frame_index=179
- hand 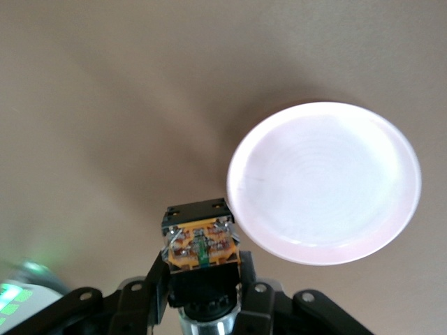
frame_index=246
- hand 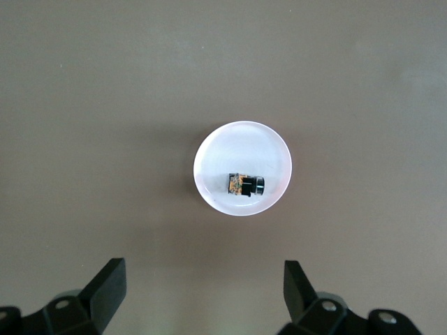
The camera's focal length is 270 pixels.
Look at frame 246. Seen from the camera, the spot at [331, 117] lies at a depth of 50.8 centimetres.
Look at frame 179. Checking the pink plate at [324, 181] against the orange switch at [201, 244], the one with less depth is the orange switch.
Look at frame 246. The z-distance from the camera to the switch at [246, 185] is 50.1 centimetres.
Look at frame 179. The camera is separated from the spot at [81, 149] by 34.5 centimetres.
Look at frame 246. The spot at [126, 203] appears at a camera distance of 52.4 centimetres.
